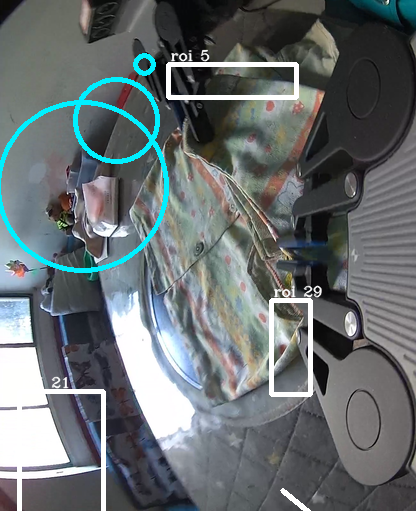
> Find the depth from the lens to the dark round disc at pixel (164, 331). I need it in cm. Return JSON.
{"estimate_cm": 33.5}
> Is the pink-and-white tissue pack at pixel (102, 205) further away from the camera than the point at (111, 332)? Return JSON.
{"estimate": false}
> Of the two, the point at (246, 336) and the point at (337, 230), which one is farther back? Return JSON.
{"estimate": "point at (246, 336)"}
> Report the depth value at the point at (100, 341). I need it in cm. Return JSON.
{"estimate_cm": 157.3}
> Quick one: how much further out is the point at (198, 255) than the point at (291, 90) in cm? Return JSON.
{"estimate_cm": 11.3}
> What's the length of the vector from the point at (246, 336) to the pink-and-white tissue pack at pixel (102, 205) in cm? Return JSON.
{"estimate_cm": 42.0}
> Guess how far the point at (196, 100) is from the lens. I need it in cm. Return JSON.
{"estimate_cm": 17.4}
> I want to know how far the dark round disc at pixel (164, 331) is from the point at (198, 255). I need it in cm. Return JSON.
{"estimate_cm": 14.8}
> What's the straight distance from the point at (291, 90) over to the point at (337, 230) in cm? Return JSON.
{"estimate_cm": 11.8}
